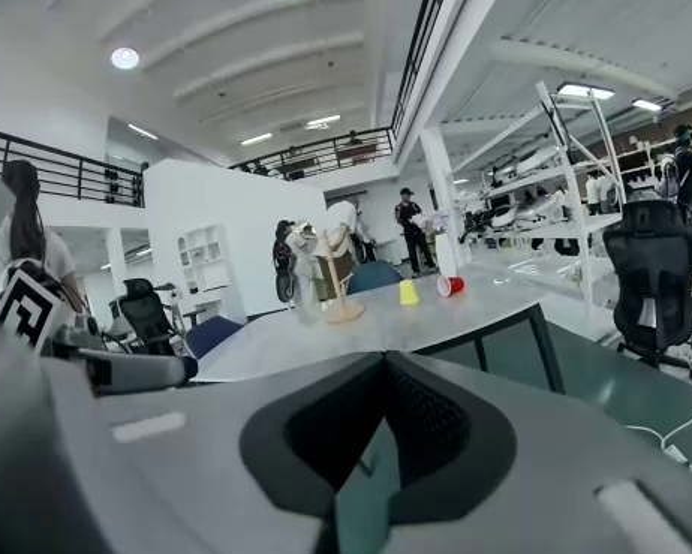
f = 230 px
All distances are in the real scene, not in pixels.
Distance (the spot at column 499, row 268, the spot at column 285, row 292): 2.93 m
the spot at column 187, row 213 depth: 4.02 m
range to the spot at column 285, row 292: 3.41 m
viewer distance to the spot at column 499, row 268: 2.28 m
